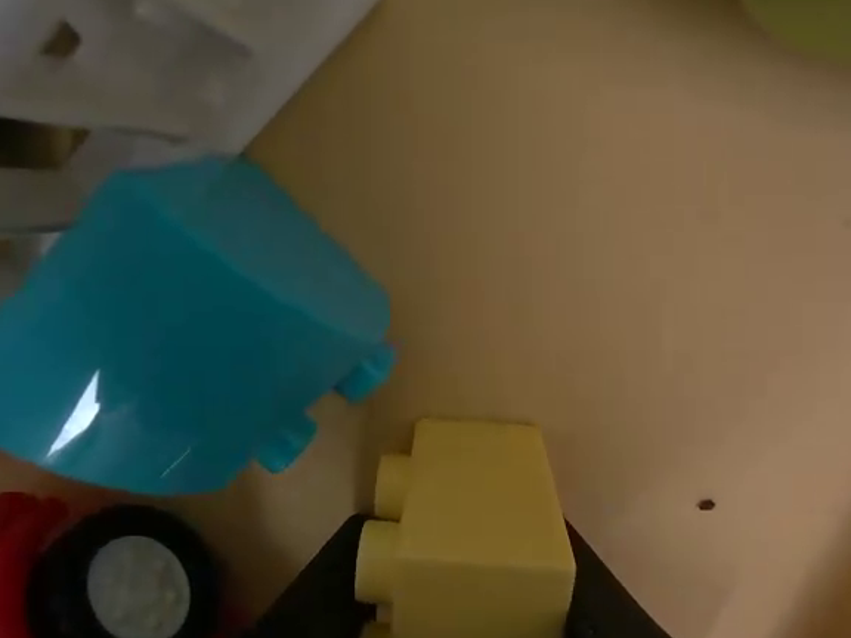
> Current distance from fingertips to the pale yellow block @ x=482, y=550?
about 34 mm
